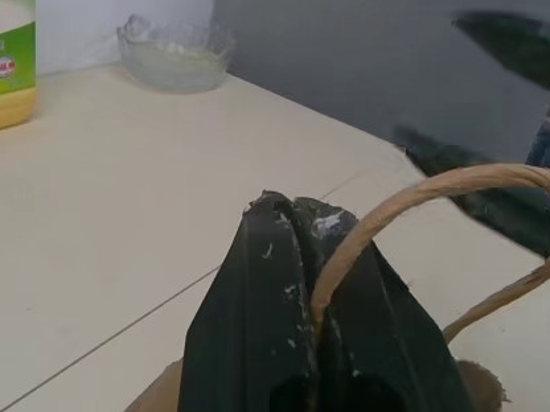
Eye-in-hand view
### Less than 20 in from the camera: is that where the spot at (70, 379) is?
Yes

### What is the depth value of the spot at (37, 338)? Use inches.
~11.9 in

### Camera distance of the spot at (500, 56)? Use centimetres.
~20.5 cm

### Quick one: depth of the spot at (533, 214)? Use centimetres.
~17.3 cm

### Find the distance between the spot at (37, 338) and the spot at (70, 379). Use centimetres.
~3.7 cm

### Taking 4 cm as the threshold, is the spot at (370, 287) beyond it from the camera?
Yes

